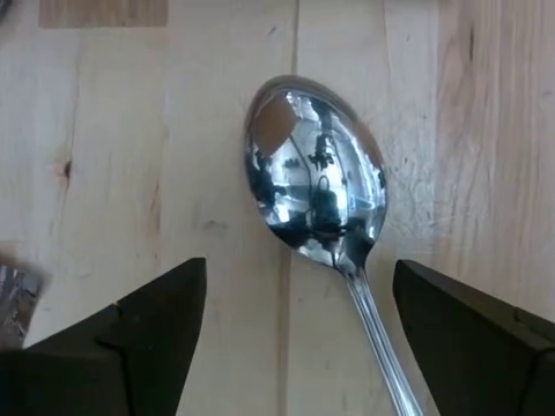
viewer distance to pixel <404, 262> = 103 mm
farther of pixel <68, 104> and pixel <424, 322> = Pixel <68, 104>
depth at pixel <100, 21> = 126 mm
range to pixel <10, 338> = 126 mm
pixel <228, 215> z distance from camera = 122 mm
